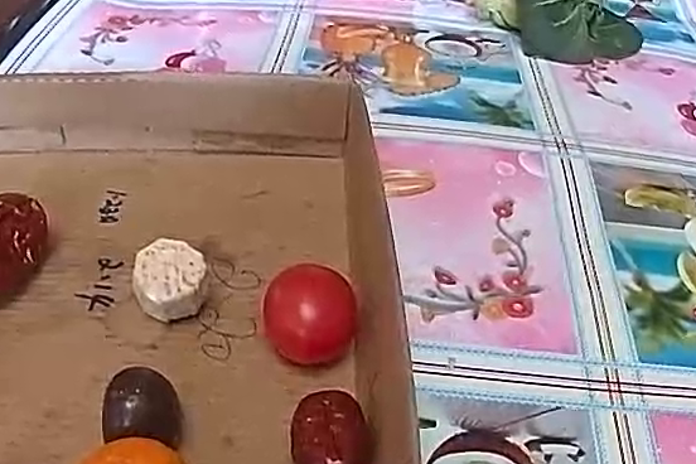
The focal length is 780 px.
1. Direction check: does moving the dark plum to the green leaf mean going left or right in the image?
right
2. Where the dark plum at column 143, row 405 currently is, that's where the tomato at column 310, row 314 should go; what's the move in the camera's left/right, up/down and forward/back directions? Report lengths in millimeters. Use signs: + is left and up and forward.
47, -24, -26
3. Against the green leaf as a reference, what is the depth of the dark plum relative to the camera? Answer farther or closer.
closer
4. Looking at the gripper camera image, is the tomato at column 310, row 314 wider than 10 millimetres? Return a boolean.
true
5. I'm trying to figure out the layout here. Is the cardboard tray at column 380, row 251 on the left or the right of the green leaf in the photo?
left
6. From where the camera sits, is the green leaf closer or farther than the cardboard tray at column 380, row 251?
farther
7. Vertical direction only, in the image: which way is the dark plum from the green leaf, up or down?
down
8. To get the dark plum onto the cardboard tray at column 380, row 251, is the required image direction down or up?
up
